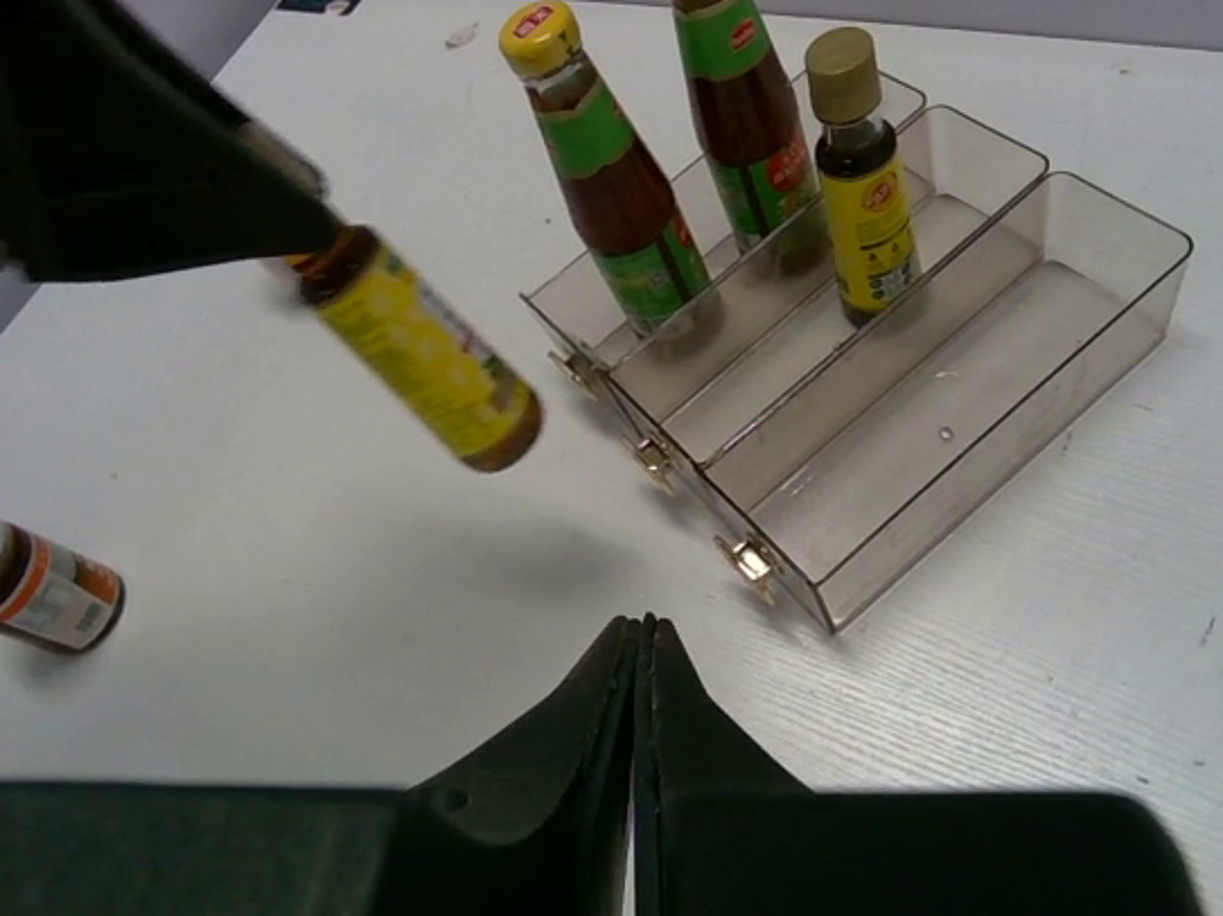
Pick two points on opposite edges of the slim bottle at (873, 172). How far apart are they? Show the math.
Actual span ≈ 3.6 cm
Opposite edges: (822, 181), (902, 167)
Span in pixels = √((902 - 822)² + (181 - 167)²) = 81 px
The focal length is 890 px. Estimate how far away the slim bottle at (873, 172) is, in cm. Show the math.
Distance from the camera = focal length × actual span / span in pixels = 890 × 3.6 / 81 = 39.6 cm
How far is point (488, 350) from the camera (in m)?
0.353
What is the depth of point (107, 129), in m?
0.237
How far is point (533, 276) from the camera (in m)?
0.575
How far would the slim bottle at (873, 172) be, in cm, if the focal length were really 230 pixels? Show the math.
Distance from the camera = focal length × actual span / span in pixels = 230 × 3.6 / 81 = 10.2 cm
